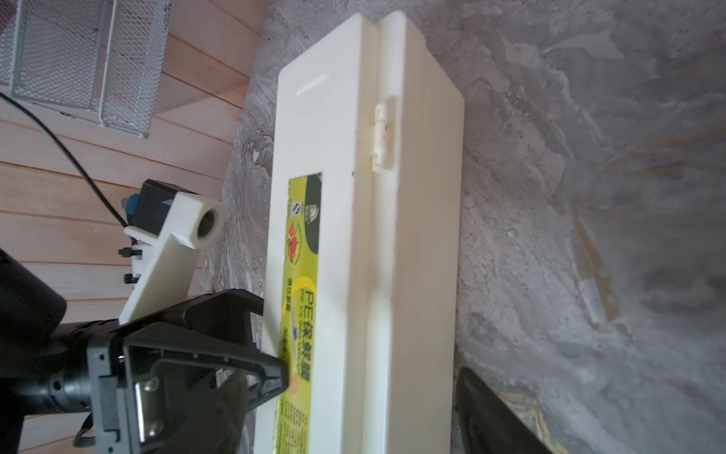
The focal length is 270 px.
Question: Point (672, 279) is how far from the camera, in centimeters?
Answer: 12.2 centimeters

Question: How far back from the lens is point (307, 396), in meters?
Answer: 0.135 meters

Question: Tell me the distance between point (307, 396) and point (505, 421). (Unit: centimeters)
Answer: 9.7 centimeters

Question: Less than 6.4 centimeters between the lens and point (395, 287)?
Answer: No

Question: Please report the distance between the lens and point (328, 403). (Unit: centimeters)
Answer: 12.5 centimeters

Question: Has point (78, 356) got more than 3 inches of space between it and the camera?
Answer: Yes

